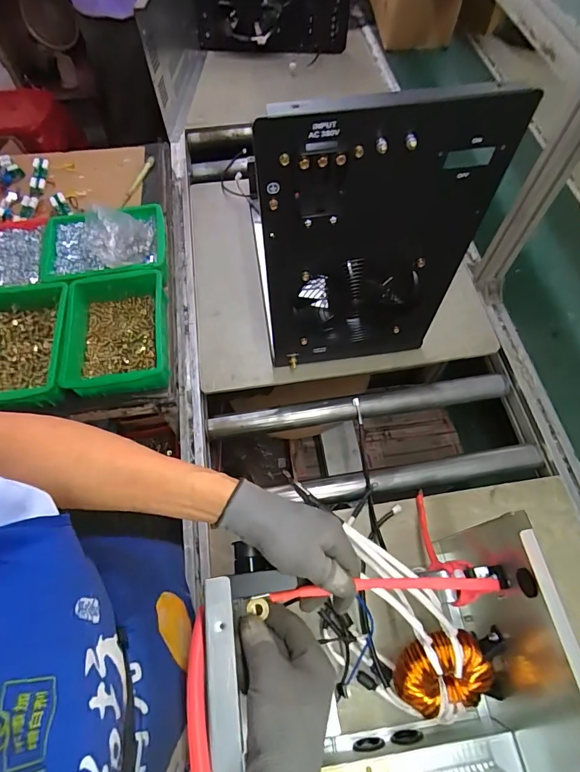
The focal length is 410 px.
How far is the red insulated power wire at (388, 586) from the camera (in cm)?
39.4
